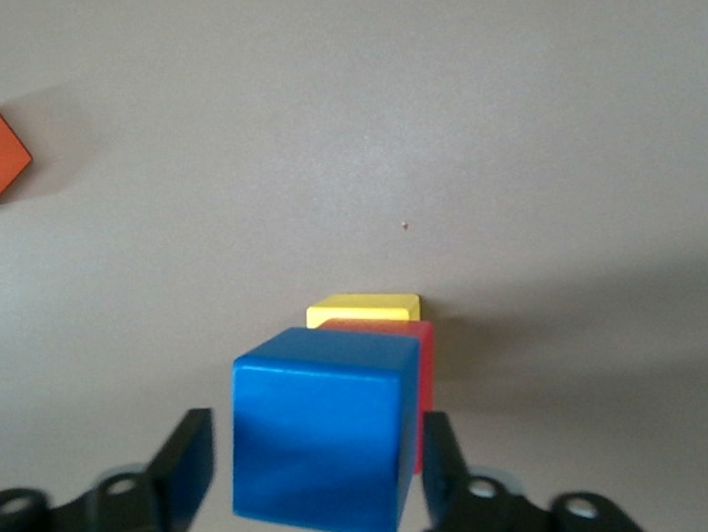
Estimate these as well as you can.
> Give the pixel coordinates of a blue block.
column 323, row 429
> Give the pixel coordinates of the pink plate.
I can't tell, because I don't see any pink plate.
